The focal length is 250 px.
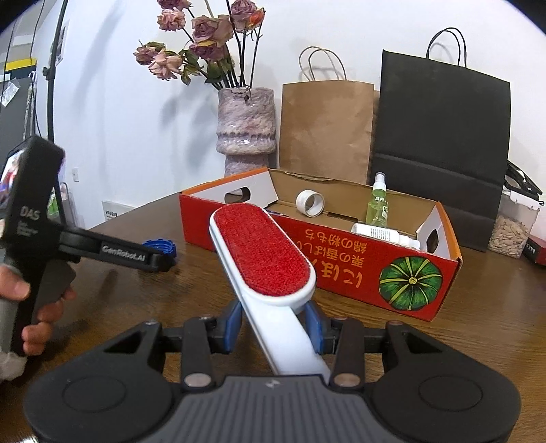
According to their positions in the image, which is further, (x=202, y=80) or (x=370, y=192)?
(x=202, y=80)

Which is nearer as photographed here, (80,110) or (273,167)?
(273,167)

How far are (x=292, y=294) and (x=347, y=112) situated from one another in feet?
1.406

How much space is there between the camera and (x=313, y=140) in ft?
1.580

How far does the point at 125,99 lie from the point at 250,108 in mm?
681

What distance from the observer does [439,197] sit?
1.213 ft

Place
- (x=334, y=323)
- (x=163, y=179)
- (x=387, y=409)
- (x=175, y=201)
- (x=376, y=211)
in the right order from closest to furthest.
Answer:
(x=387, y=409) → (x=334, y=323) → (x=376, y=211) → (x=175, y=201) → (x=163, y=179)

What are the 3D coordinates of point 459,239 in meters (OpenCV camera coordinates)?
(0.336, -0.013, 0.371)

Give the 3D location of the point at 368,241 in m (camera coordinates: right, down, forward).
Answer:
(0.082, -0.005, 0.210)

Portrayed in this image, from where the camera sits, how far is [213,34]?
0.332 metres

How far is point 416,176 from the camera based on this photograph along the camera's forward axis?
377 mm

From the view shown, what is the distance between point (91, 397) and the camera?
39 mm

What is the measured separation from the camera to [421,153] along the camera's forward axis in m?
0.359

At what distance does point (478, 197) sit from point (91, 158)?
1517mm

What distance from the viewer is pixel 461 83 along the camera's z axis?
0.274 metres

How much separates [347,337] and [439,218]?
0.310 m

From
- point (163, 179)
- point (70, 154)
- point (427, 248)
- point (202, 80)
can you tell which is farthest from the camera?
point (70, 154)

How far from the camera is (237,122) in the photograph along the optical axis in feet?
1.545

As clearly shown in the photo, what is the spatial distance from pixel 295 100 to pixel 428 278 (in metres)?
0.460

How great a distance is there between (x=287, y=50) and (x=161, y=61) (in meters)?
0.290

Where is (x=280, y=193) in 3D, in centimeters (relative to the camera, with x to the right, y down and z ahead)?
(1.3, -10.5, 49.4)

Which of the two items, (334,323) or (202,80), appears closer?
(334,323)

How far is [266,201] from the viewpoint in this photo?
18.54 inches
